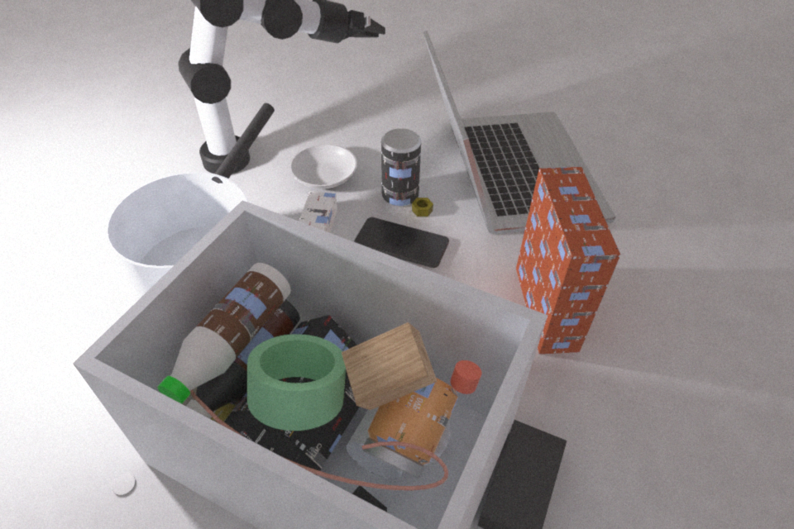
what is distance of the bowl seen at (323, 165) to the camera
109 cm
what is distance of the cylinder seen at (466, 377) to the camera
61 cm
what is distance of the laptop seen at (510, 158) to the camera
110 cm
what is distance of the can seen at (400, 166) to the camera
96 cm
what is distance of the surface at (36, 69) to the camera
133 cm
